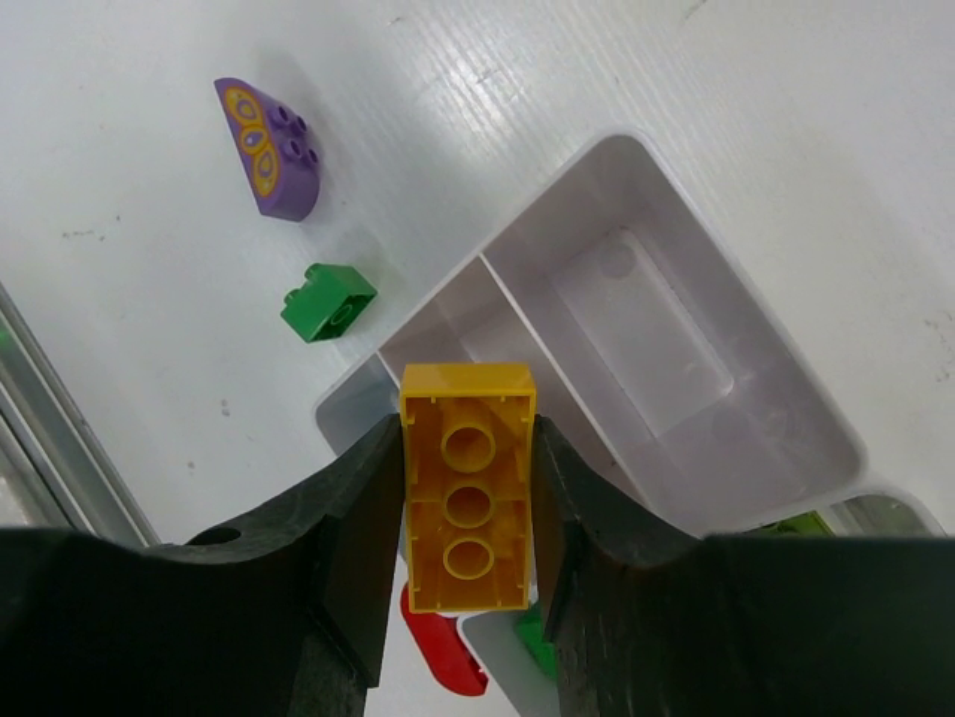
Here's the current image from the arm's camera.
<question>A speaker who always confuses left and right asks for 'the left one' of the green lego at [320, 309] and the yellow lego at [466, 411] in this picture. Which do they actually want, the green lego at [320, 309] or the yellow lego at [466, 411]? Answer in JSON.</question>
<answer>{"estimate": "the yellow lego"}</answer>
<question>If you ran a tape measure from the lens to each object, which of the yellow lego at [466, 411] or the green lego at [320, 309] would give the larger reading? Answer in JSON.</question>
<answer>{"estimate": "the green lego"}</answer>
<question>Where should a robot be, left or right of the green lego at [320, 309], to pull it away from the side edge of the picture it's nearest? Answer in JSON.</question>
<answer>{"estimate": "right"}</answer>
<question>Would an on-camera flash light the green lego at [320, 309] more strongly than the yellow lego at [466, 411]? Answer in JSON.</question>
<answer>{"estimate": "no"}</answer>
